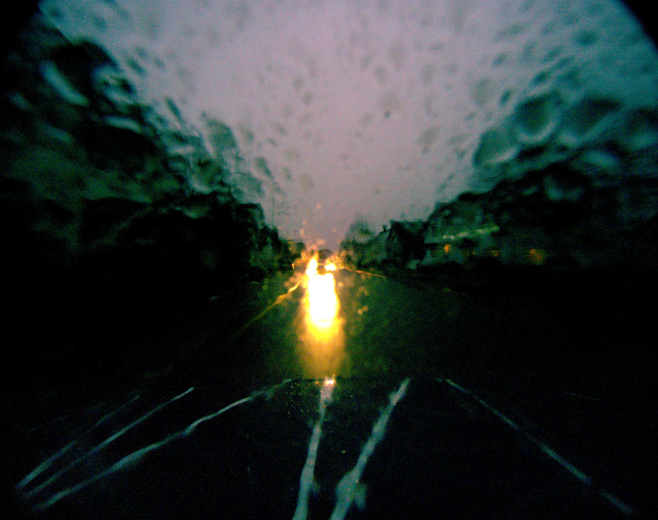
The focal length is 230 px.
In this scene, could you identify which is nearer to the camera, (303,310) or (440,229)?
(303,310)

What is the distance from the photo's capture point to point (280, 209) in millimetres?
19915

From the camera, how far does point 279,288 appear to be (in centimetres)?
1366

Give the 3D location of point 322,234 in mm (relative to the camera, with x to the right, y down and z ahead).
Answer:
(-832, -2920, 23748)

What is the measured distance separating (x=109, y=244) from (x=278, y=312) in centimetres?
751

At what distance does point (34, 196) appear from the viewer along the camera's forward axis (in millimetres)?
6558

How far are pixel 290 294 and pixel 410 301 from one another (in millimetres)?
5764

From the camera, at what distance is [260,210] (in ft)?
112

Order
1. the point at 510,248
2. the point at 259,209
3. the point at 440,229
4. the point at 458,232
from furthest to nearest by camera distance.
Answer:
the point at 259,209, the point at 440,229, the point at 458,232, the point at 510,248

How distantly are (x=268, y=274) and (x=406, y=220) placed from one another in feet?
110

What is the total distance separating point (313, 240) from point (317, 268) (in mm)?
2959

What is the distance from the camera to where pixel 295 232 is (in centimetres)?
5417

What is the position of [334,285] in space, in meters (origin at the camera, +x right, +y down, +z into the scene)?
(0.27, 1.33, 13.74)

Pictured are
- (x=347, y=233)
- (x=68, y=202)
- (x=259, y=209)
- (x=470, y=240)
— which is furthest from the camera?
(x=347, y=233)

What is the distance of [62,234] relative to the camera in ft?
23.9

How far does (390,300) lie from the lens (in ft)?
27.2

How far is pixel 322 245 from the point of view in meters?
23.8

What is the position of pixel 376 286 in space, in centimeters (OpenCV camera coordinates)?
(247, 127, 1236)

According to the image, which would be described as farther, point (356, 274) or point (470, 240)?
point (470, 240)

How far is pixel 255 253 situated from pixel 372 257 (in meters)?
38.0

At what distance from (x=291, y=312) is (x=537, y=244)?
21.6 meters

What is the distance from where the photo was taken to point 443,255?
95.8ft
